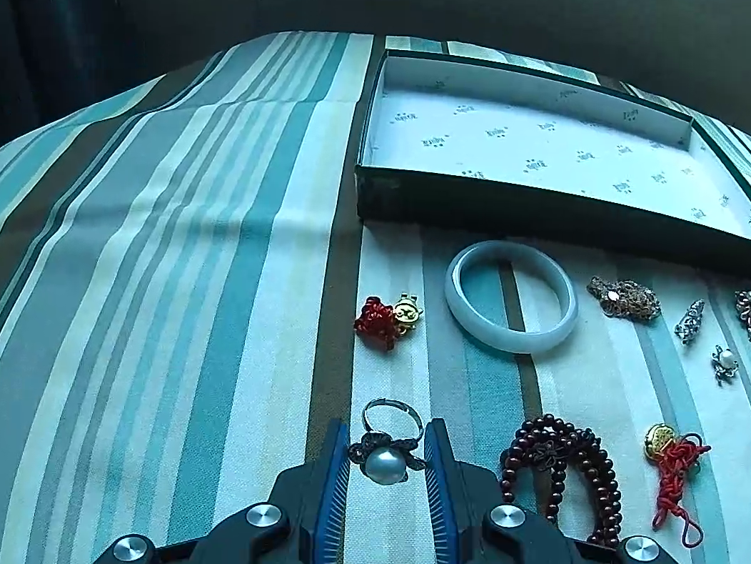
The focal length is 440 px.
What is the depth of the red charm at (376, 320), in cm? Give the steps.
Real span ~ 2.1 cm
Edge pixels: (361, 312), (402, 333)
Span in the image = sqrt((402 - 361)**2 + (333 - 312)**2) = 46 px
Distance from the camera = focal length * real span / span in the image = 440 * 2.1 / 46 = 20.1 cm
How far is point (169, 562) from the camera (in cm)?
6.9
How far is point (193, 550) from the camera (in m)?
0.073
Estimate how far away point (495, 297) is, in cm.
21.9
